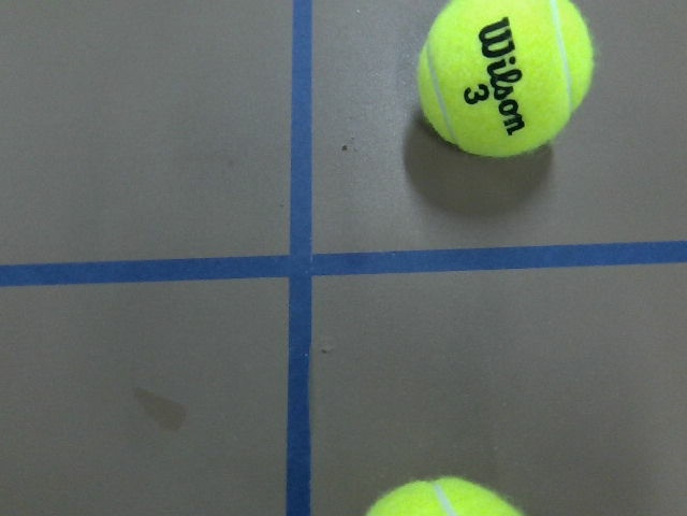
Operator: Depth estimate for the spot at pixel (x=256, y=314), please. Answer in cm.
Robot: Approximately 21.8 cm.
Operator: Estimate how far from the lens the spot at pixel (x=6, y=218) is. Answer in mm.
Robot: I'd say 233 mm.
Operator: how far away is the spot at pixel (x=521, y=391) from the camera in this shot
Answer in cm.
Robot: It's about 20.7 cm away.
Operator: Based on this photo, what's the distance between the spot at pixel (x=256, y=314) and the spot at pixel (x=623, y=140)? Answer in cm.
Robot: Estimated: 19.0 cm.
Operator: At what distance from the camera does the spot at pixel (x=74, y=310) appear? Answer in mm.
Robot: Estimated at 221 mm.
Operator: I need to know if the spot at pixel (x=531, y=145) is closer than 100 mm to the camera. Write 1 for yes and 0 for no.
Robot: 0
